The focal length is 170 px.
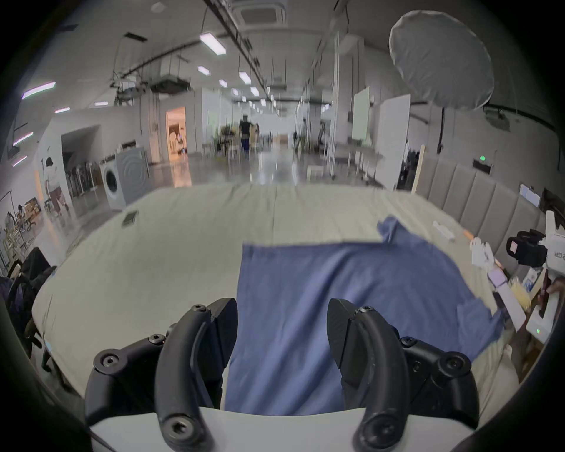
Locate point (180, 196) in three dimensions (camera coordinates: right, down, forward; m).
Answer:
(-0.570, -0.171, 0.821)

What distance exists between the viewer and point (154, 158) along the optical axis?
5235 millimetres

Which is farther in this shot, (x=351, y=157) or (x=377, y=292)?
(x=351, y=157)

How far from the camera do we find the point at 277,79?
5464 mm

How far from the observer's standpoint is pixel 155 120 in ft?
15.411

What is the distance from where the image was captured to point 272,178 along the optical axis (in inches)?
121.15

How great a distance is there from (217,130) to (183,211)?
23.669 feet

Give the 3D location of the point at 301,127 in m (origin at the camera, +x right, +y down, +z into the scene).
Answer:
(0.811, -4.184, 6.288)

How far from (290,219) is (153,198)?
0.841 meters

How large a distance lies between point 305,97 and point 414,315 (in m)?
7.909

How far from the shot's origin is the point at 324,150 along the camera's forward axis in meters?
6.085

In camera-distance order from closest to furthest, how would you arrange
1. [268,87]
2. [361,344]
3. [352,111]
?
[361,344]
[352,111]
[268,87]

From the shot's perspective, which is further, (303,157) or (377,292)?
(303,157)

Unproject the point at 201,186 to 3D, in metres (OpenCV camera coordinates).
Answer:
(-0.514, -0.255, 0.964)

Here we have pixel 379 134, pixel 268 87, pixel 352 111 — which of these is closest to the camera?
pixel 379 134

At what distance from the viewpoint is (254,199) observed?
76.4cm

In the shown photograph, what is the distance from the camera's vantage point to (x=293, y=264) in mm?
404

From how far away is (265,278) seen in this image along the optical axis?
36.4 centimetres

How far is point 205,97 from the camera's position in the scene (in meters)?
4.998

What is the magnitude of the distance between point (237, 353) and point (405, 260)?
19.76 inches

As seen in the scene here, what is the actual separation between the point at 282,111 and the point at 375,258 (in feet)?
24.817

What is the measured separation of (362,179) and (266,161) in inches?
104.16

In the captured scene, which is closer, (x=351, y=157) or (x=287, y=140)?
(x=351, y=157)
